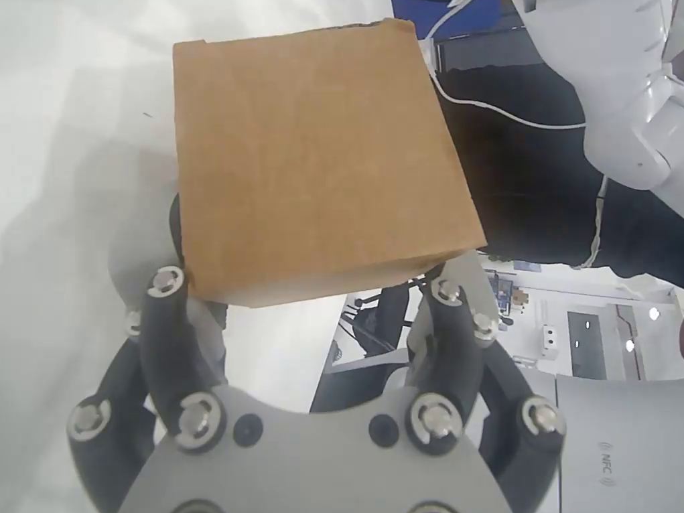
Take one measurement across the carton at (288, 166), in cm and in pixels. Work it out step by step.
Physical size ≈ 7.9 cm
Edge pixels: (178, 179), (454, 148)
Size in the image = √((454 - 178)² + (179 - 148)²) = 278 px
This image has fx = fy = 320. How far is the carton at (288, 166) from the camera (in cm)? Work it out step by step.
Distance = focal length × physical size / size in the image = 320 × 7.9 / 278 = 9.1 cm
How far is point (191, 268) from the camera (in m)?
0.083
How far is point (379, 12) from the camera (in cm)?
43.1
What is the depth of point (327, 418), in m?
0.060
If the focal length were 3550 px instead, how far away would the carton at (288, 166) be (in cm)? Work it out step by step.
Distance = focal length × physical size / size in the image = 3550 × 7.9 / 278 = 100.9 cm
